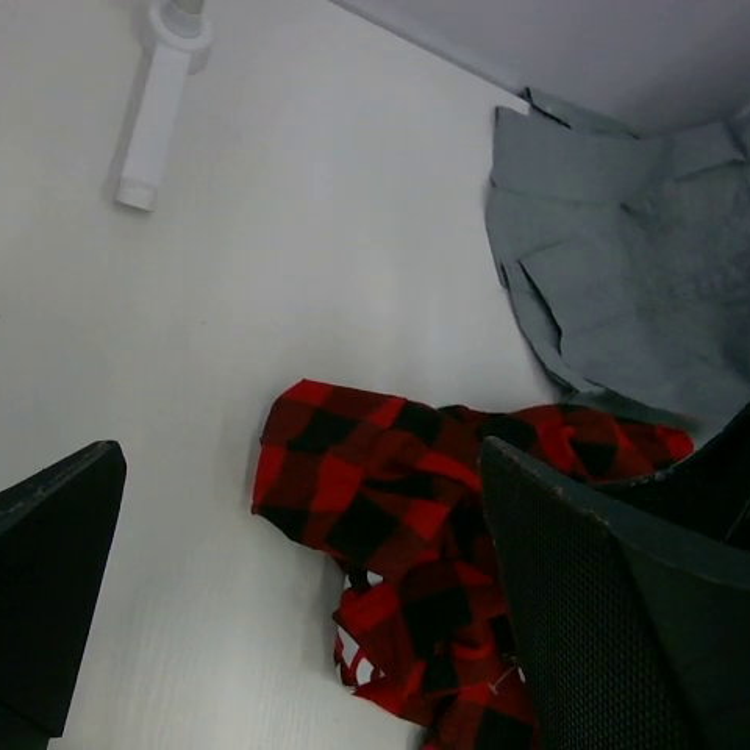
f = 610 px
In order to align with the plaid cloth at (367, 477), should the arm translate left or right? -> Right.
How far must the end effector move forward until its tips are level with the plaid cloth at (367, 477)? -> Roughly 100 mm.
